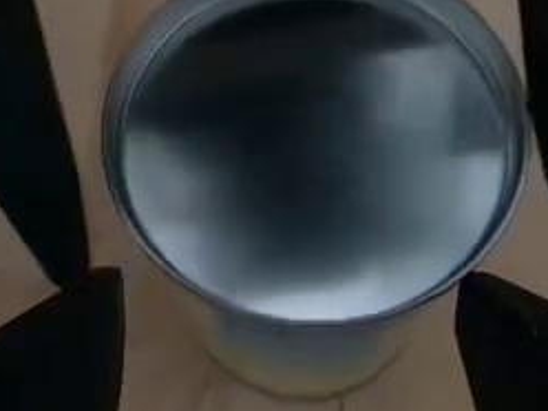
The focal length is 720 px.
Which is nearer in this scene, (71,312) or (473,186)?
(71,312)

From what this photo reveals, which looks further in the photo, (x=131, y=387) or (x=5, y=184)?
(x=131, y=387)

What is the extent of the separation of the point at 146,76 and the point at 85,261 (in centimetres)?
3.3

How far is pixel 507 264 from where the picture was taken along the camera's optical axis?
209mm

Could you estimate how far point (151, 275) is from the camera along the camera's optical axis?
0.209 meters

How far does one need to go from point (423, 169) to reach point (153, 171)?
4.2 centimetres

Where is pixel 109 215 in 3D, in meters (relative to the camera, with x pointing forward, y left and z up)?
(0.216, 0.050, -0.003)

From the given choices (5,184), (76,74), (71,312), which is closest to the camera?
(71,312)

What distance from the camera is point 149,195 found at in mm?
110

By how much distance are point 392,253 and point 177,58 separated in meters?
0.046

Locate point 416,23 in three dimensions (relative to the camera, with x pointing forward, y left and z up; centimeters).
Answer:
(11.6, -2.3, 2.9)

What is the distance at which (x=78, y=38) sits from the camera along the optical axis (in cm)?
24.0

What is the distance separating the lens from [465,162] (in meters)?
0.113

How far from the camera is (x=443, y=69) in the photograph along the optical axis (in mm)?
115

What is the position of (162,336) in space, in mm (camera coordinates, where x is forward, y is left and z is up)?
(202, 32, -37)

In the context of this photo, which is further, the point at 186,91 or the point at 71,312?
the point at 186,91

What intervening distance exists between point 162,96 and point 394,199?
0.040 m

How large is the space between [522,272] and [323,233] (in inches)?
4.64

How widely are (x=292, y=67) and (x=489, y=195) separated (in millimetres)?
37

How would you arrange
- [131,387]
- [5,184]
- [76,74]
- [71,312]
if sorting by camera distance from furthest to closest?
[76,74] > [131,387] > [5,184] > [71,312]

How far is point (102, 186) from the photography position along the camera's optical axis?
0.220 metres

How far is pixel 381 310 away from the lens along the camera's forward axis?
108 millimetres

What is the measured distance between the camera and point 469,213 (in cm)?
11.2
